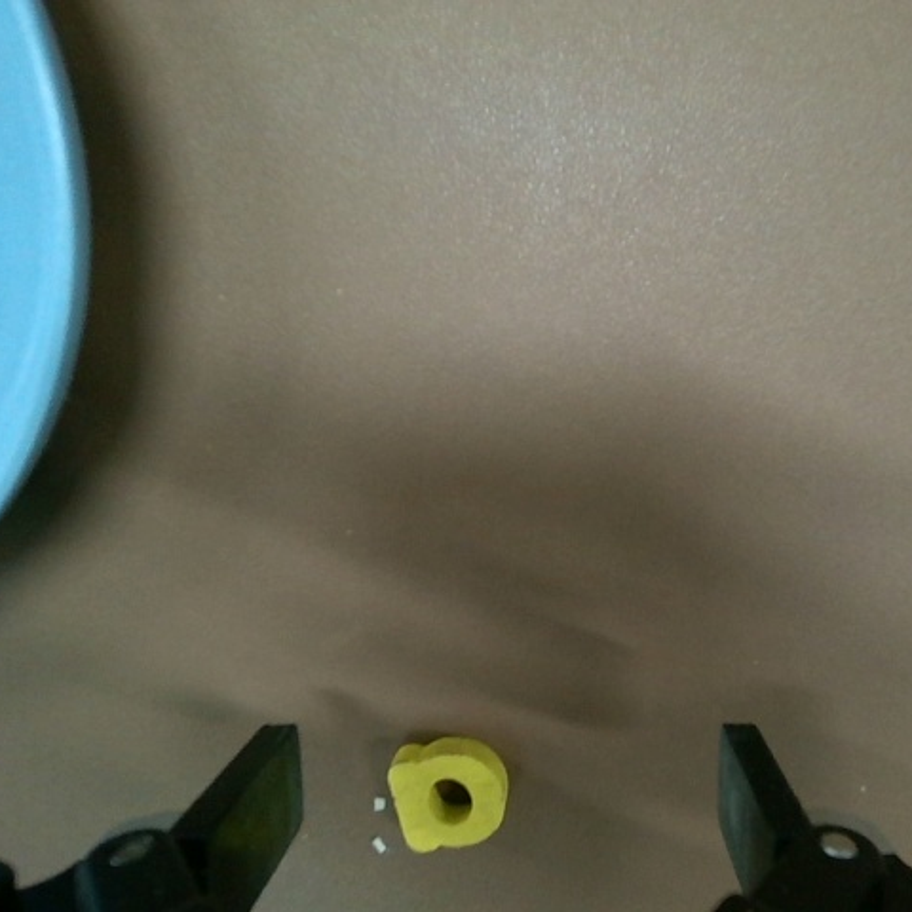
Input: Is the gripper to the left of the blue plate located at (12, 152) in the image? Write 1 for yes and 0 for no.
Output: 0
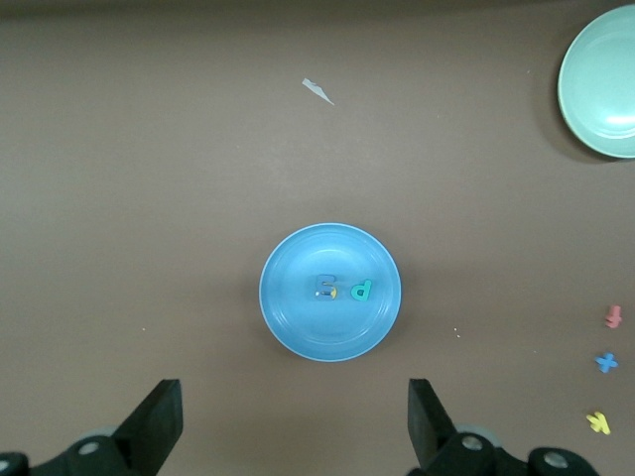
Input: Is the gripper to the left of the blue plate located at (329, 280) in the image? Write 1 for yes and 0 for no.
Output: 1
